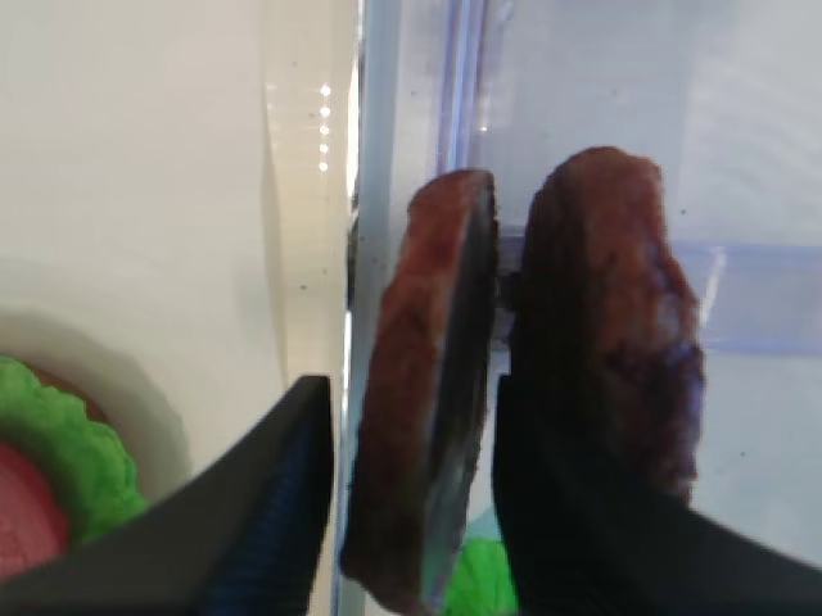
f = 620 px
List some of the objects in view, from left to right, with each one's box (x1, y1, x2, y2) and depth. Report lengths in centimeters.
1. red tomato slice: [0, 444, 68, 579]; 17.2 cm
2. green lettuce: [0, 357, 146, 547]; 17.9 cm
3. clear plastic container: [349, 0, 822, 565]; 17.2 cm
4. green lettuce: [442, 538, 518, 616]; 20.3 cm

